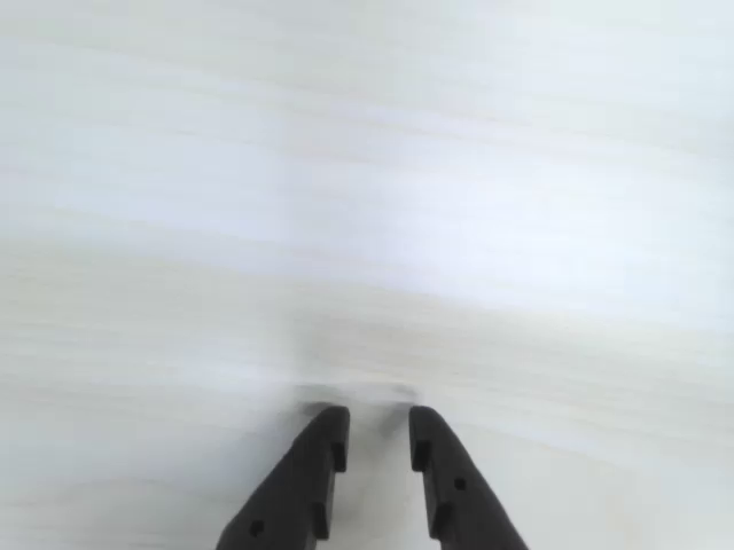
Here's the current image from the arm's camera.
What's the camera depth reading for the spot at (21, 177) in inches? Reply in plain English.
Answer: About 4.9 in.
Judge whether the spot at (272, 31) lies more than 2 in away from the camera. Reply YES or NO.
Answer: YES
Say how far the spot at (485, 94) is from the spot at (272, 31). (in inches) Reply in plain English.
Answer: My estimate is 2.7 in.
distance camera the spot at (280, 273)
(in inches) Reply in plain English.
Answer: Close to 5.0 in.
Tell me the distance between the camera and the spot at (538, 79). (in inches) Reply in plain English.
Answer: I'd say 5.0 in.
What's the camera's distance to the spot at (319, 124) in inches? Reply in plain English.
Answer: Approximately 4.9 in.
please estimate depth for the spot at (485, 94)
(in inches) Reply in plain English.
Answer: I'd say 5.0 in.
